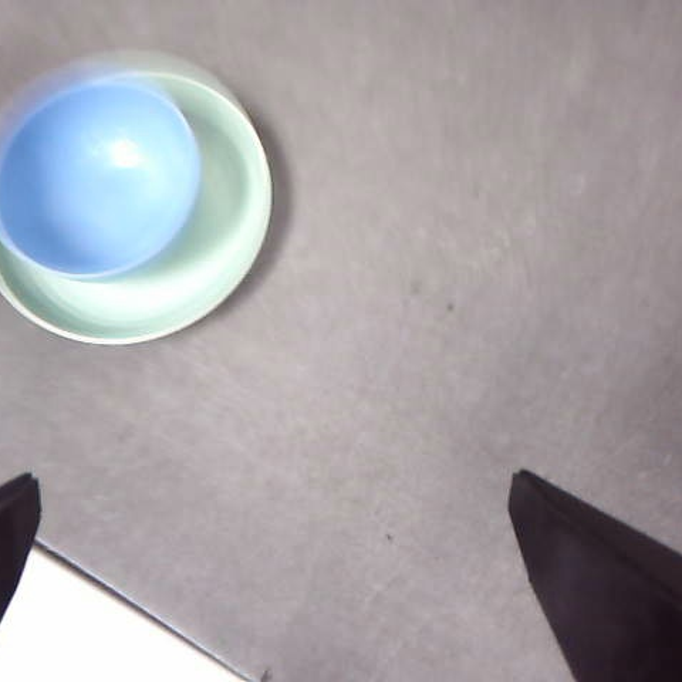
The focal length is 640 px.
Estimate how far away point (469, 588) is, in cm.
37.2
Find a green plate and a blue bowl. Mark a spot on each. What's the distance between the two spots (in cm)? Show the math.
Green plate: at (151, 301), depth: about 43.6 cm
Blue bowl: at (90, 188), depth: about 45.0 cm
Difference across the image: about 9.2 cm
Depth difference = 45.0 - 43.6 = 1.4 cm
Distance = sqrt(difference across the image^2 + depth difference^2) = sqrt(9.2^2 + 1.4^2) = 9.3 cm
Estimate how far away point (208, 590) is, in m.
0.39
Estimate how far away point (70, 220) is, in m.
0.44
